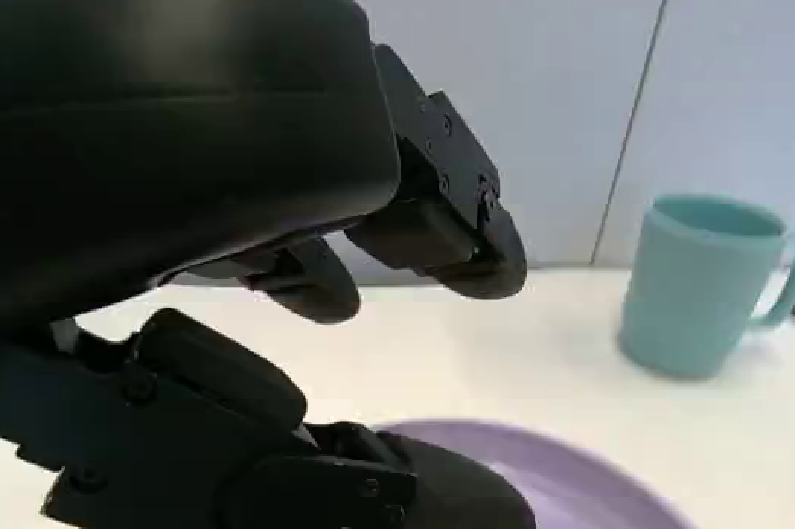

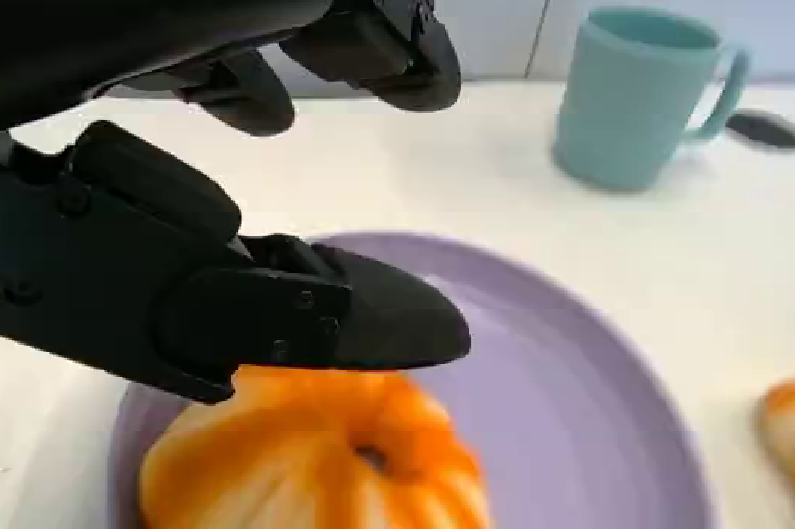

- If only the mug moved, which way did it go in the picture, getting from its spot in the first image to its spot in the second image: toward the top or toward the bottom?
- Toward the top.
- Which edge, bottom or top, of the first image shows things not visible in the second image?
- Top.
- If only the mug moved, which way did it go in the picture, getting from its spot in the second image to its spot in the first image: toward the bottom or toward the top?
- Toward the bottom.
